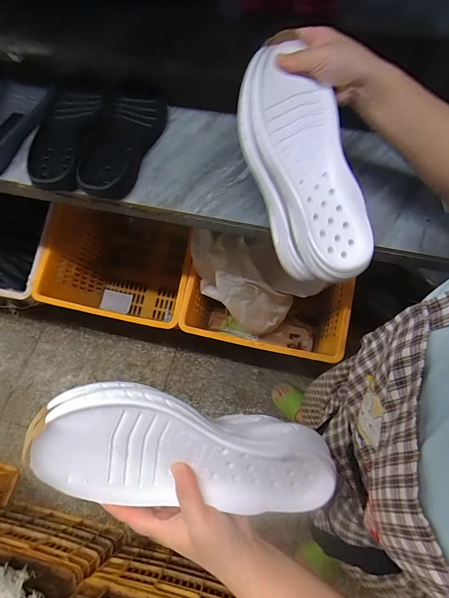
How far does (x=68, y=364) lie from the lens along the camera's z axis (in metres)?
1.409

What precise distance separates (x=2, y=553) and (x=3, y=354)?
2.740 ft

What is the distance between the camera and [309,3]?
0.723m

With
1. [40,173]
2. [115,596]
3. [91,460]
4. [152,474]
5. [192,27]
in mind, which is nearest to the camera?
[91,460]

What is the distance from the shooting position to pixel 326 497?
32.9 cm

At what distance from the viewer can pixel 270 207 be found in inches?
16.76

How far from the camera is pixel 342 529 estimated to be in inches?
17.28

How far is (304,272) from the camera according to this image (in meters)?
0.428

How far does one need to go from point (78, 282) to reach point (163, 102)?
0.804 meters

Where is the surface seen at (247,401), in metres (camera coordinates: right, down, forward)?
(0.094, 0.423, 1.347)

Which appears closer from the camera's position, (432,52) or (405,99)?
(405,99)

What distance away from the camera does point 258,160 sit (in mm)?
399

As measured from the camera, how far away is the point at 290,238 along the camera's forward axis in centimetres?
41.4

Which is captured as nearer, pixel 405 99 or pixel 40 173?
pixel 405 99

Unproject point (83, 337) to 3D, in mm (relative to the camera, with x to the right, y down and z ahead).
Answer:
(-622, 172, 1447)

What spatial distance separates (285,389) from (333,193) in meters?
1.061

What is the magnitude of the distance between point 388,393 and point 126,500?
0.816ft

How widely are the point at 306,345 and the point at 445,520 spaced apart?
1.032 metres

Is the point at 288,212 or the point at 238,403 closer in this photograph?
the point at 288,212

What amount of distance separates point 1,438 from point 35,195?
1.144 metres

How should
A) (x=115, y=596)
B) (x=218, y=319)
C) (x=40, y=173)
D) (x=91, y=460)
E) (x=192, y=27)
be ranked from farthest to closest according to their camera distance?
(x=218, y=319)
(x=192, y=27)
(x=115, y=596)
(x=40, y=173)
(x=91, y=460)

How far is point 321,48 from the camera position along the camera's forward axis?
376mm

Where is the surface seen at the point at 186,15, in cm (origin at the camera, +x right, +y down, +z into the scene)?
(-9.7, -72.9, 84.0)
